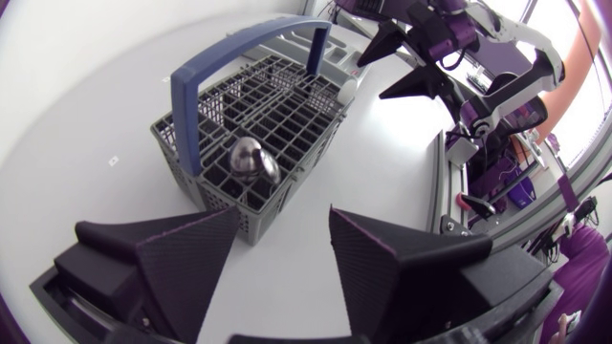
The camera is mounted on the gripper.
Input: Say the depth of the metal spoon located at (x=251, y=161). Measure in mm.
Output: 164 mm.
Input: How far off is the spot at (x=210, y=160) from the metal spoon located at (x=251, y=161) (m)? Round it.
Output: 0.04 m.
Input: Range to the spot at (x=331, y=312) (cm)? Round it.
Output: 22 cm.
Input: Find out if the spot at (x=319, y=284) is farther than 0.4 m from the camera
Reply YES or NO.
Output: NO.
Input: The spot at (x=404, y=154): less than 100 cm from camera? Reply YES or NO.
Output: YES.
